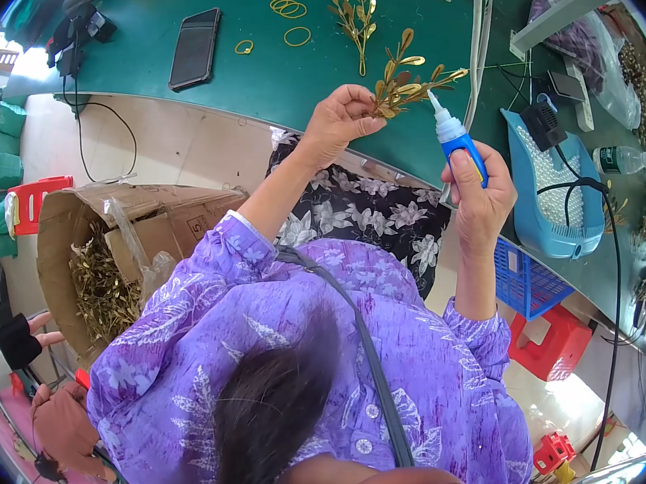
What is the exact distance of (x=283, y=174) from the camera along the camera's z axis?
0.289m

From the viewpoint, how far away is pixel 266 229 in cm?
31.1

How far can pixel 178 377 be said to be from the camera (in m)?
0.134

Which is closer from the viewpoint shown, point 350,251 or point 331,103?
point 331,103

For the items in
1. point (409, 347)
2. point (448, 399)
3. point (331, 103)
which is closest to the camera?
point (448, 399)

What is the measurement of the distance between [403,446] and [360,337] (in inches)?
4.46

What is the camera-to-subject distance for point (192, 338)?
0.516 feet

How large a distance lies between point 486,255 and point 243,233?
270 mm

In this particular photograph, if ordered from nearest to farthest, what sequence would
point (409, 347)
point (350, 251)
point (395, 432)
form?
point (395, 432), point (409, 347), point (350, 251)

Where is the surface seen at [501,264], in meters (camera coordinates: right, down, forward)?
(0.791, 0.098, 0.922)

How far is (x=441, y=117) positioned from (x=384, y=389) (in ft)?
0.778

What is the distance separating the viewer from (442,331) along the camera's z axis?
23.3 centimetres

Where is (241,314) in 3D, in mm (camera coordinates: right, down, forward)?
(-64, 57, 188)

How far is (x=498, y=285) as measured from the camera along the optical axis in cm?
98.7

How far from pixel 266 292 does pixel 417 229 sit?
427 mm

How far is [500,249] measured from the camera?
90.9 cm

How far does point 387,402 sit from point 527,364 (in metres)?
1.517

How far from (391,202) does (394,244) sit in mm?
173

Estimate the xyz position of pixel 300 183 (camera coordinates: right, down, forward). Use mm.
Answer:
(-27, -71, 303)

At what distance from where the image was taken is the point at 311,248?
0.419 meters

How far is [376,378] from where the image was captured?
0.186 meters

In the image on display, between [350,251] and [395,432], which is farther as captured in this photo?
[350,251]

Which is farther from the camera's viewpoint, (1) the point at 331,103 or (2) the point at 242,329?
(1) the point at 331,103
